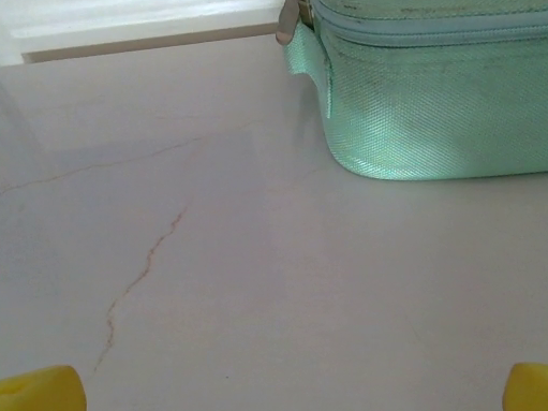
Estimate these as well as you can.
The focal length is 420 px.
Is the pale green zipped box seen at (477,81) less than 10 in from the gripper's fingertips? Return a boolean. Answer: True
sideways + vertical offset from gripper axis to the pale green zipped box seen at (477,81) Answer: Right 3.3 in, up 2.0 in
